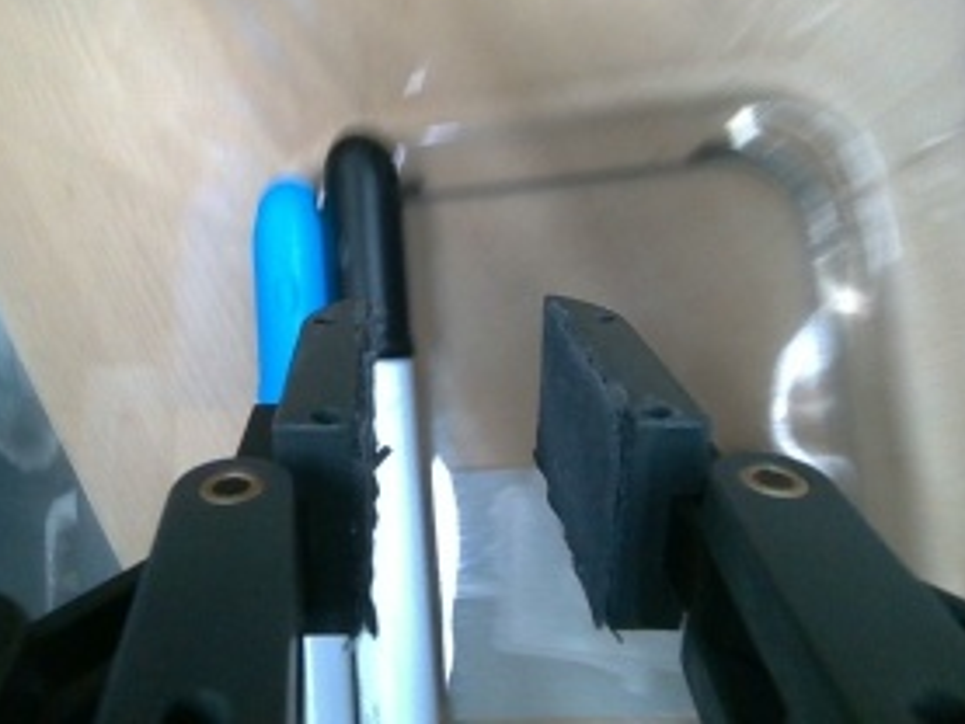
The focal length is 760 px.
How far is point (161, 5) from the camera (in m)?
0.183
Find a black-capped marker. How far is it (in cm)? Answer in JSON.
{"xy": [367, 262], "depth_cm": 15.5}
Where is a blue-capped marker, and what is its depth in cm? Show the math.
Pixel: (290, 283)
Edge pixels: (257, 293), (330, 289)
Size in pixels = √((330 - 257)² + (293 - 289)²) = 73 px
Actual size ≈ 1.5 cm
Distance = focal length · actual size / size in pixels = 760 · 1.5 / 73 = 15.6 cm
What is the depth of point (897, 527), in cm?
14.5
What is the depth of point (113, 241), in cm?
18.1
